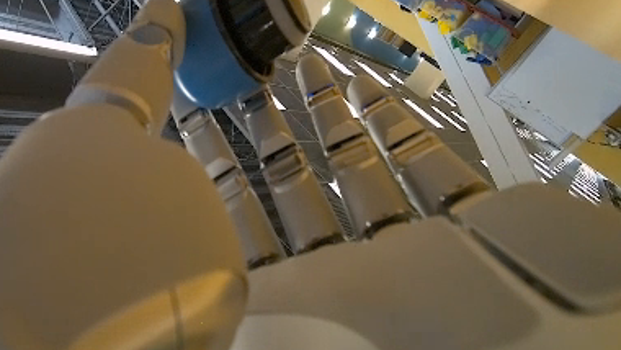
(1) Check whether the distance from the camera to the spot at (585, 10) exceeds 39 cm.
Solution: Yes
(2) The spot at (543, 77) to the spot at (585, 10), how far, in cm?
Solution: It's about 347.4 cm.
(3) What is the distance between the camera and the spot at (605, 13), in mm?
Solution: That's 904 mm.
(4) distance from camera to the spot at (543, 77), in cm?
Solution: Depth: 401.1 cm.
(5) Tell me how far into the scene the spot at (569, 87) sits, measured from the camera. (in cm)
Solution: Close to 383.9 cm.
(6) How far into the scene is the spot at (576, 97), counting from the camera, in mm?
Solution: Roughly 3815 mm.
